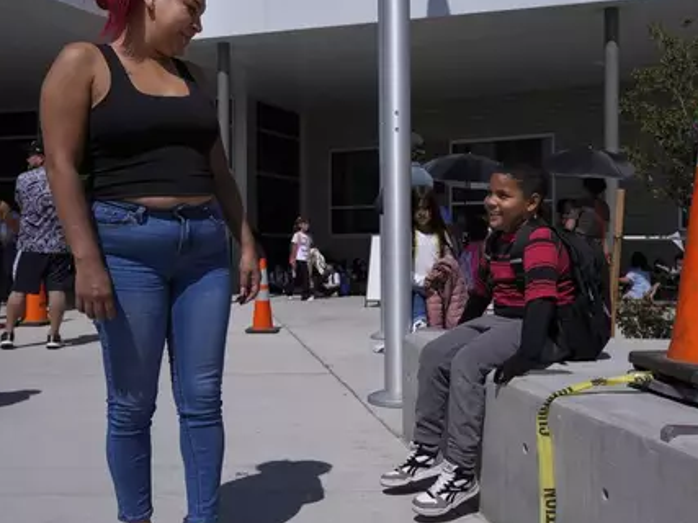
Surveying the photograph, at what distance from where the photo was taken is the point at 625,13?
12.7 metres

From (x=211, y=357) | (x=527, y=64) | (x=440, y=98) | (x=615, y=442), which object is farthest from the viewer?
(x=440, y=98)

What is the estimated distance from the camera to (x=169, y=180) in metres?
2.84

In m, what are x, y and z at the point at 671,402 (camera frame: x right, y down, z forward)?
(1.04, 0.45, 2.84)

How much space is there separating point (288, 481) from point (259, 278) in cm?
127

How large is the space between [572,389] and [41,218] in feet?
21.4

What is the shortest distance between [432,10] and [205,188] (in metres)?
10.4

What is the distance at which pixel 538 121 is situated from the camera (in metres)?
18.4

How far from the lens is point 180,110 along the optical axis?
284 centimetres

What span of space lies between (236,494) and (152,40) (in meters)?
2.04

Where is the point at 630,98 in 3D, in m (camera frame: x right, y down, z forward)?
(3.45, -2.00, 10.87)

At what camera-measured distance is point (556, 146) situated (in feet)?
59.6

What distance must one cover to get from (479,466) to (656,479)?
141cm

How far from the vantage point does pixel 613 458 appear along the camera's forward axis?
97.8 inches

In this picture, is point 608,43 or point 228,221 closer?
point 228,221

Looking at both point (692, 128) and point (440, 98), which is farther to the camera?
point (440, 98)

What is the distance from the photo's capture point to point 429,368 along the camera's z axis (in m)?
3.79

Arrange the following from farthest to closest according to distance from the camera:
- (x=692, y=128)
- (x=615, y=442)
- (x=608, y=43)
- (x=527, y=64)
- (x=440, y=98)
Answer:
(x=440, y=98) → (x=527, y=64) → (x=608, y=43) → (x=692, y=128) → (x=615, y=442)

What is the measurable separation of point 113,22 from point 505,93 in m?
16.7

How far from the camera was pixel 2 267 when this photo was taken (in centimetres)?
1056

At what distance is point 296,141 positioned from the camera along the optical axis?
21310mm

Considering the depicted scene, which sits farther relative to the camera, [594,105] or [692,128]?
[594,105]

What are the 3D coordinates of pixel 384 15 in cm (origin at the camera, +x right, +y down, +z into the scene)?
(23, -157, 570)
